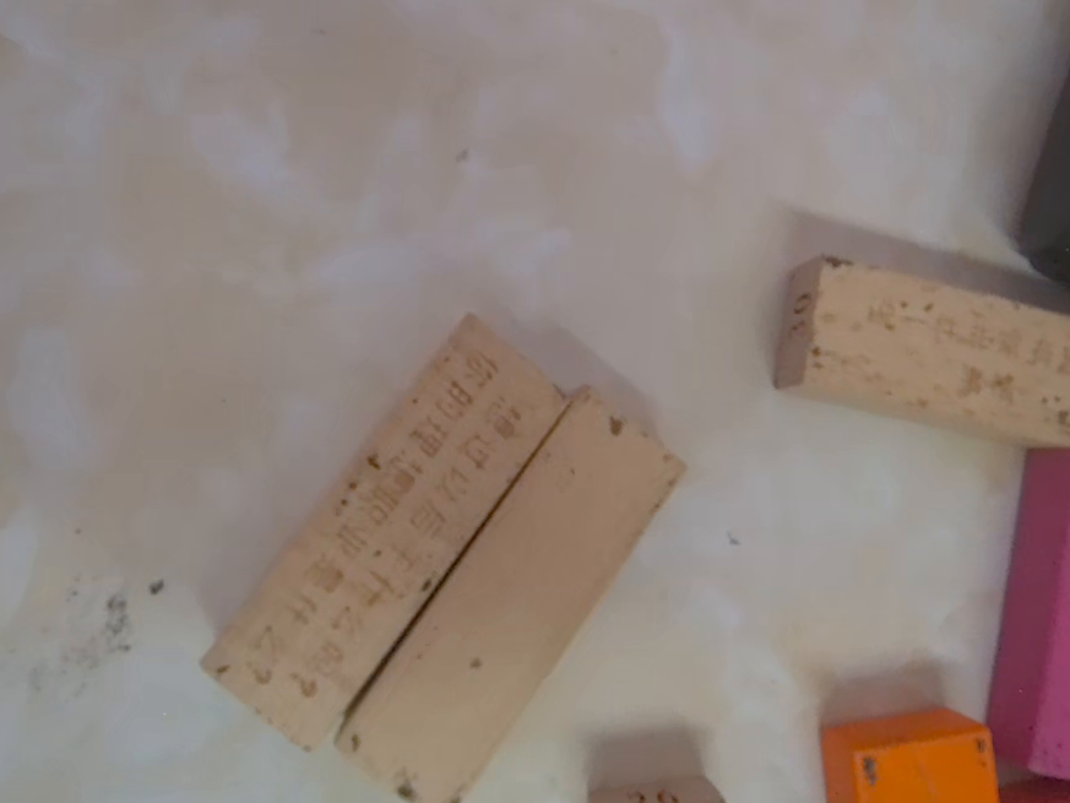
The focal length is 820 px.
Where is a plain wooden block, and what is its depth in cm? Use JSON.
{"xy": [300, 646], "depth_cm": 14.5}
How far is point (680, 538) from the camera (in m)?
0.169
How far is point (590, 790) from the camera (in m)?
0.165
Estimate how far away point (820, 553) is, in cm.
17.2
